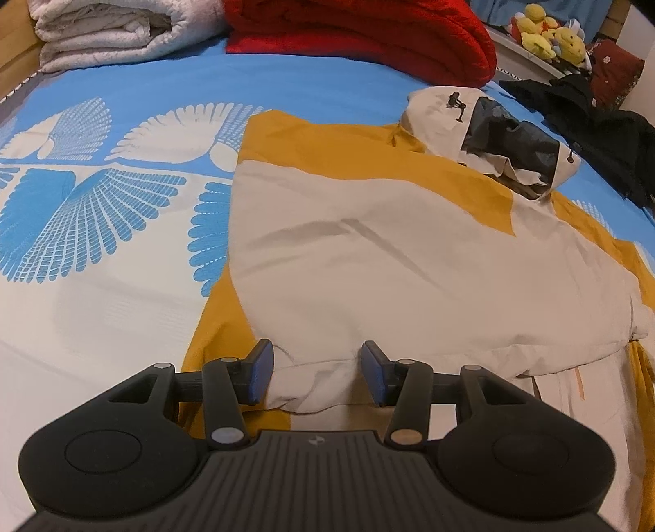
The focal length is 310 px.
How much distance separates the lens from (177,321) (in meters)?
0.21

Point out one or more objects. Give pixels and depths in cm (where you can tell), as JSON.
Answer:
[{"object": "folded white blanket", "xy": [119, 29]}, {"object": "red blanket", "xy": [360, 37], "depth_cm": 47.4}]

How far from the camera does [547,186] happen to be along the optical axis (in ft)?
1.02

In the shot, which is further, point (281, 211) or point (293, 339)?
point (281, 211)

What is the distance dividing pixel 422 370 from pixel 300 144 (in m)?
0.24

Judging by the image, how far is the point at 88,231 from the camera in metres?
0.23

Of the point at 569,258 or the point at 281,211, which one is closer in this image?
the point at 281,211

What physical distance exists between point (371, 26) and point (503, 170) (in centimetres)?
38.8

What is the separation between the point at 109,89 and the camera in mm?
384

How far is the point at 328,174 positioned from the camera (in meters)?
0.25

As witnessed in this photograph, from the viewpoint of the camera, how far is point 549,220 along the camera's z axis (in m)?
0.29

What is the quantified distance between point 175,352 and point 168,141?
0.855ft

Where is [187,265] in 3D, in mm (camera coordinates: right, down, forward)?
(-108, -6, 232)

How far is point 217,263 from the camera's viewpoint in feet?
0.78

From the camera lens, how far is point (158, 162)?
29.2 cm

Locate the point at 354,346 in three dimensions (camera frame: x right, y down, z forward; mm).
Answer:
(21, 44, 179)

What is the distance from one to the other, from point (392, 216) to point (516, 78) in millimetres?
1190
